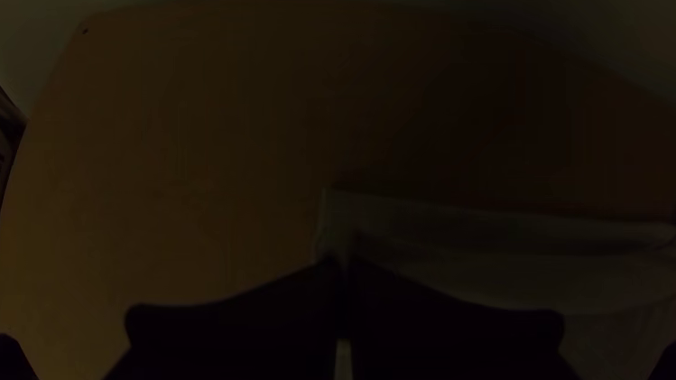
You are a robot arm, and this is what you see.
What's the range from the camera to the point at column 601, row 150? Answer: The depth of the point at column 601, row 150 is 0.226 m.
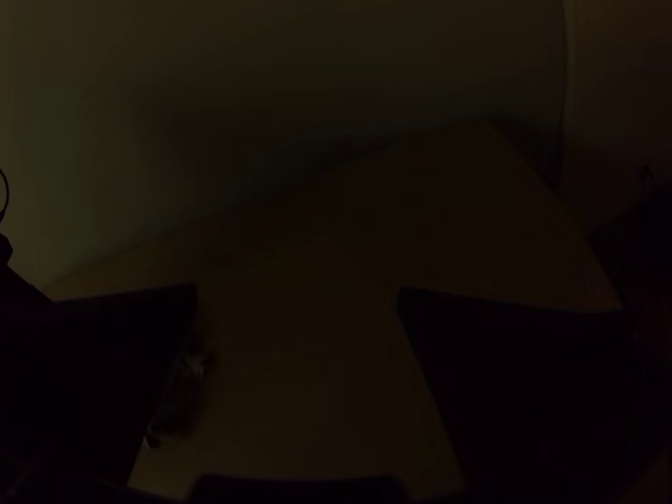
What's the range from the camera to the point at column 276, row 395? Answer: The depth of the point at column 276, row 395 is 0.326 m.
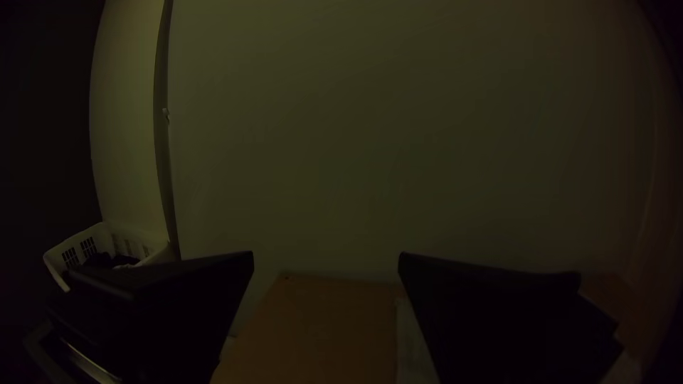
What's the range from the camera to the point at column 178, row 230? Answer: The depth of the point at column 178, row 230 is 0.657 m.
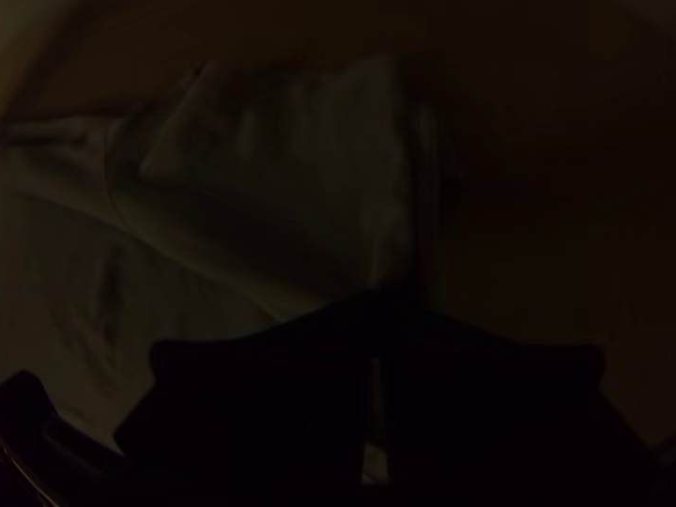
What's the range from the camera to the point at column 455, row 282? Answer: The depth of the point at column 455, row 282 is 0.169 m.
